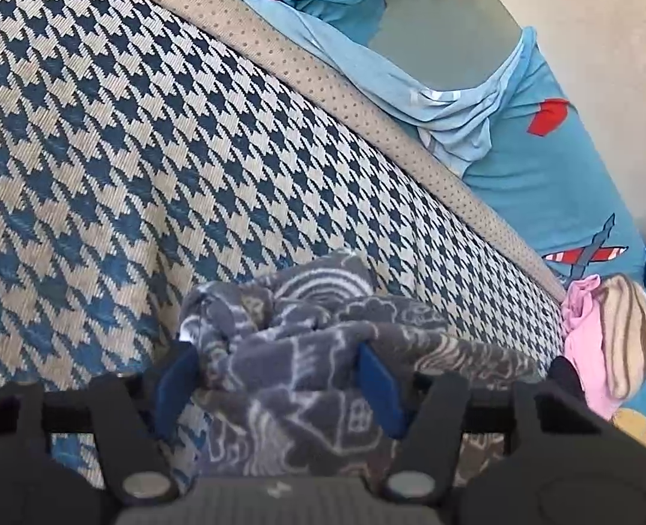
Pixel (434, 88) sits 39.0 cm from the camera.
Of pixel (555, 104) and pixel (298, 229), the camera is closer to pixel (298, 229).
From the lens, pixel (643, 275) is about 70.8 cm away.
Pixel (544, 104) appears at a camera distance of 42.2 cm.
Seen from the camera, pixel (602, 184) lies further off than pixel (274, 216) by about 26.3 cm.
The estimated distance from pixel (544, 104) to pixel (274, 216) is 33.9 cm.
